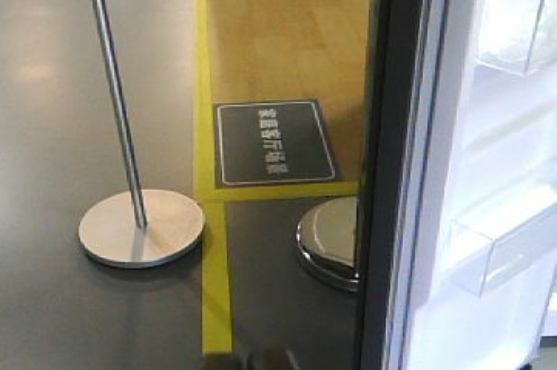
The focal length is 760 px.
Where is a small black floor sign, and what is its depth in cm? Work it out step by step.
Pixel: (275, 144)
Edges: (216, 146), (327, 140)
Apparent size = √((327 − 216)² + (146 − 140)²) = 111 px
True size ≈ 29.1 cm
Distance from the camera = focal length × true size / apparent size = 760 × 29.1 / 111 = 199.2 cm
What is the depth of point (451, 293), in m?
0.954
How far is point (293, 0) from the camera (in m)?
2.878
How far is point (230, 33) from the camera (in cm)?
263.4
